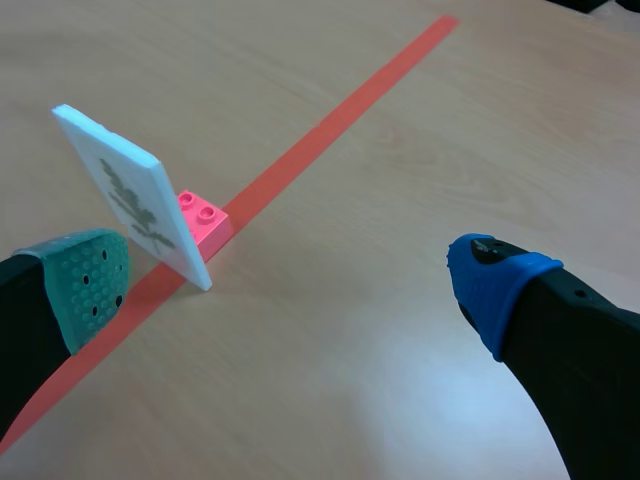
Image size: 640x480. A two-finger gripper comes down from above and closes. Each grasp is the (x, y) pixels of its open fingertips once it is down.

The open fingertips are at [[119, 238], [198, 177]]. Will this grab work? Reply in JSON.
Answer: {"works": true}

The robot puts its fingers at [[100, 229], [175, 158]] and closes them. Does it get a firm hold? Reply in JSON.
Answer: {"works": true}

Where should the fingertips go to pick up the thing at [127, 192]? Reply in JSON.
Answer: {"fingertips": [[65, 143], [202, 236]]}

